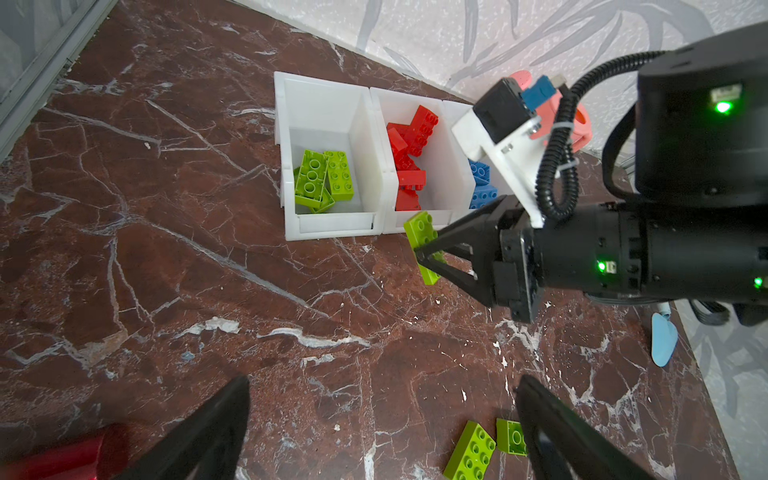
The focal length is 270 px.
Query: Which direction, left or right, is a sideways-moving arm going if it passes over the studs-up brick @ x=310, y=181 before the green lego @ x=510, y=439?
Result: right
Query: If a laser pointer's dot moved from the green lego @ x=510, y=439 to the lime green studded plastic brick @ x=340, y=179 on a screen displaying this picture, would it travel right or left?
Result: left
